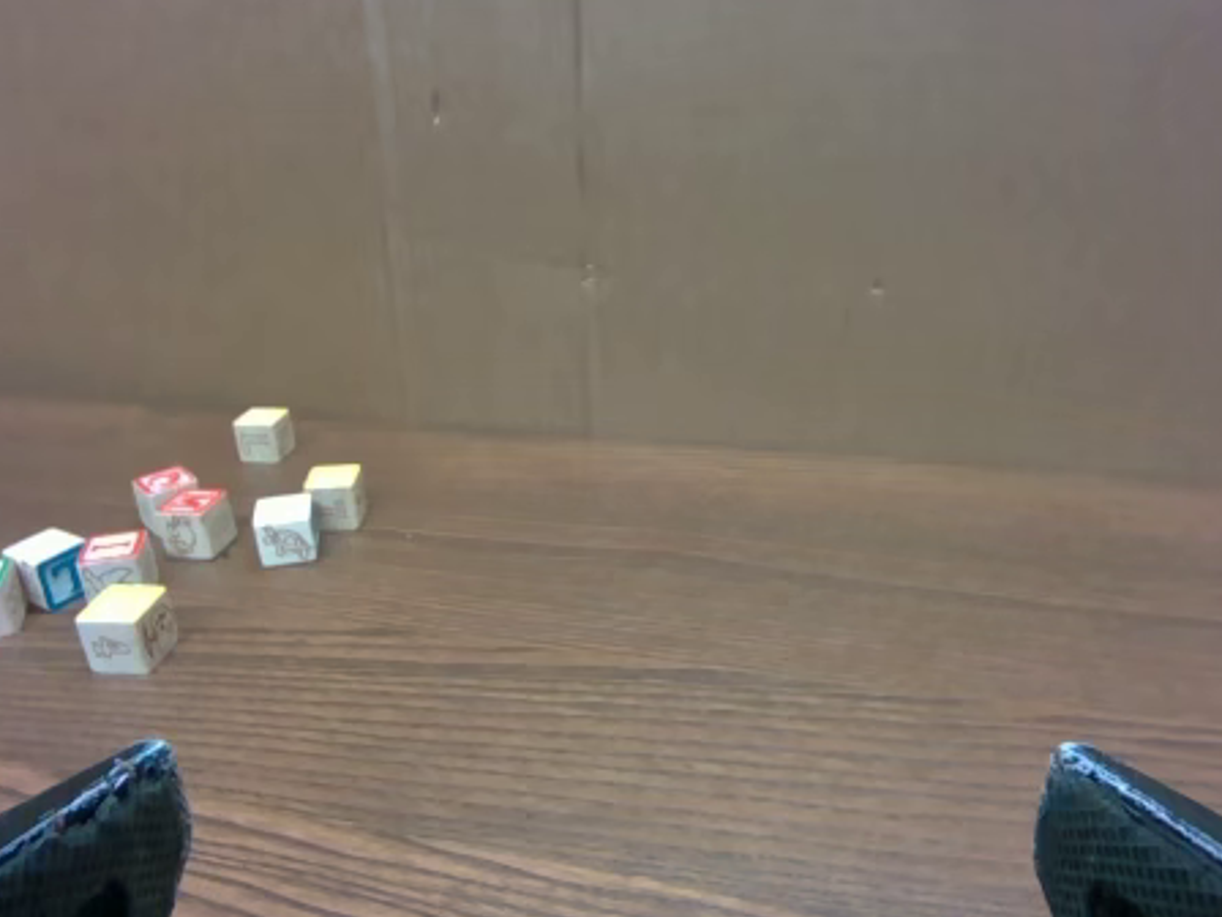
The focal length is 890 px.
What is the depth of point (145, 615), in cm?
40.9
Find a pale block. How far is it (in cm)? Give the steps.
Position in the image: (126, 623)
Edges: (116, 584), (138, 671)
Size in the image = √((138 - 116)² + (671 - 584)²) = 90 px
Physical size ≈ 4.3 cm
Depth = focal length · physical size / size in the image = 890 · 4.3 / 90 = 42.5 cm
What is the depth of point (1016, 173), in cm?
51.5
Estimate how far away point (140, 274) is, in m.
0.71
